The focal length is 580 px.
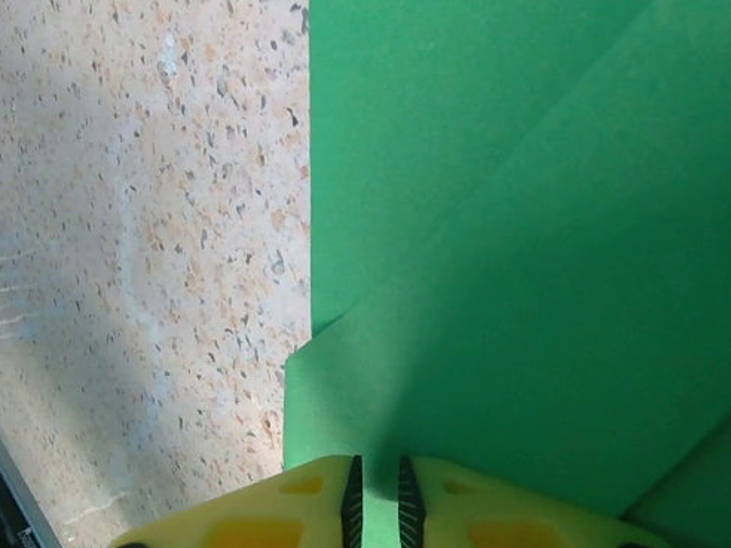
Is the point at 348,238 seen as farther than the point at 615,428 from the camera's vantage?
Yes

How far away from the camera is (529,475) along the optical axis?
0.252 ft

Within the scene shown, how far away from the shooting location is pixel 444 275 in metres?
0.080

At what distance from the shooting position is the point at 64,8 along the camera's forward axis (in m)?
0.154

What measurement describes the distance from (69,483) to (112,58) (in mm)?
228

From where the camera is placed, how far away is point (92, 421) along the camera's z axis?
8.97 inches

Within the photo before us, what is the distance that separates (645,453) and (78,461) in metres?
0.262

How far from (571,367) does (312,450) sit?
0.196ft

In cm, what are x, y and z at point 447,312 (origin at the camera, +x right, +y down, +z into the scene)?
(1.2, 0.5, 8.1)

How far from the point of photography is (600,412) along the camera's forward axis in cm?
6.8

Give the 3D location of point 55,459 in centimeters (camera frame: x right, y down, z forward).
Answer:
(-15.7, 9.4, 29.5)

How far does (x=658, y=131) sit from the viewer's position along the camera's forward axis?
56 mm

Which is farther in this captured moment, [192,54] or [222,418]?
[222,418]

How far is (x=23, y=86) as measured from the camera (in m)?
0.195

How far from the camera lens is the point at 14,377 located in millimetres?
323

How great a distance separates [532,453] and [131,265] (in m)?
0.124

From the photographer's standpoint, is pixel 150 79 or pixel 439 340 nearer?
pixel 439 340

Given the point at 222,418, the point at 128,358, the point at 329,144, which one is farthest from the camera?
the point at 128,358

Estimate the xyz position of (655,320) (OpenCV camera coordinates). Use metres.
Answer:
(0.031, 0.005, 0.061)

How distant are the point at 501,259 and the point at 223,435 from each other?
98 mm

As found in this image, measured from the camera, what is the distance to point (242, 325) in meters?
0.124

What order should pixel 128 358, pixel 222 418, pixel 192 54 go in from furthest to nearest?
pixel 128 358, pixel 222 418, pixel 192 54

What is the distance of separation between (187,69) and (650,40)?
0.297 ft
